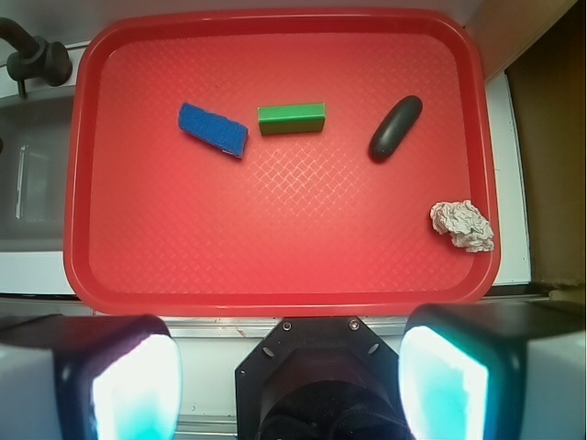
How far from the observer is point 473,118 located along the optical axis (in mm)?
287

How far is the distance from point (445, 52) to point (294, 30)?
161mm

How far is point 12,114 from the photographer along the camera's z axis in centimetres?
31.3

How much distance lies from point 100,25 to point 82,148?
0.144 m

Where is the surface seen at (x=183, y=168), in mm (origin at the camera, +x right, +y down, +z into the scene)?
(-94, -56, 299)

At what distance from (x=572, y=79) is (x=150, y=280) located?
423 millimetres

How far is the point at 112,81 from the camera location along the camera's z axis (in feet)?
1.022

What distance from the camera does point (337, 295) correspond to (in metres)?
0.283

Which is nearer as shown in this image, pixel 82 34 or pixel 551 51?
pixel 551 51

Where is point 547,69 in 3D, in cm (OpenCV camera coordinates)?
(25.2, -14.6, 25.2)

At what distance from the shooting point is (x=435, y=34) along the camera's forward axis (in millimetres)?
303

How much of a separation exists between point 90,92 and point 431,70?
36.0 cm

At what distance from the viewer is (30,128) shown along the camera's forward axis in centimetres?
31.1

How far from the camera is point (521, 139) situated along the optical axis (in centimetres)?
29.3

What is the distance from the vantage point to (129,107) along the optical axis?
1.009 feet

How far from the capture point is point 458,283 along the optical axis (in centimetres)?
28.1

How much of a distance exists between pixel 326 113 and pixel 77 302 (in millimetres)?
316

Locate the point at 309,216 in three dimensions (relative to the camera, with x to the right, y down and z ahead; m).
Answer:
(0.029, -0.007, 0.292)

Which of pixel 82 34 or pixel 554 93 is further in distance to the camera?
pixel 82 34

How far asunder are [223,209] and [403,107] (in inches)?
7.82
